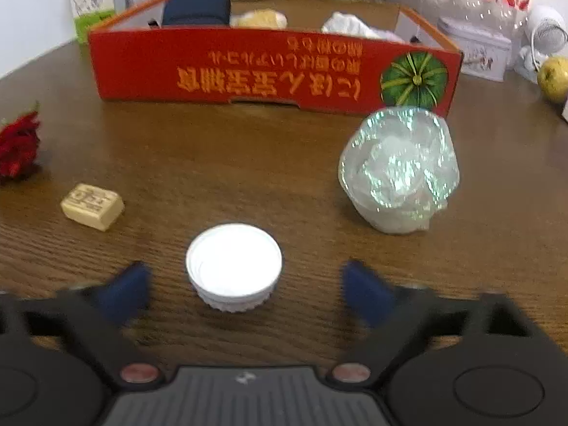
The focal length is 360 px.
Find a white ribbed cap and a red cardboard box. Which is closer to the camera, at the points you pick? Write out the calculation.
White ribbed cap: pixel (233, 272), depth ≈ 14.9 cm
Red cardboard box: pixel (275, 70), depth ≈ 28.3 cm
Depths: 14.9 < 28.3
Answer: white ribbed cap
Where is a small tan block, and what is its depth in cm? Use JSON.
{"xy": [92, 207], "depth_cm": 18.7}
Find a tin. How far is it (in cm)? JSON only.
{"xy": [475, 48], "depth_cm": 39.5}
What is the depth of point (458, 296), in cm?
15.0
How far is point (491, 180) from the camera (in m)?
0.22
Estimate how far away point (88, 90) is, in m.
0.35
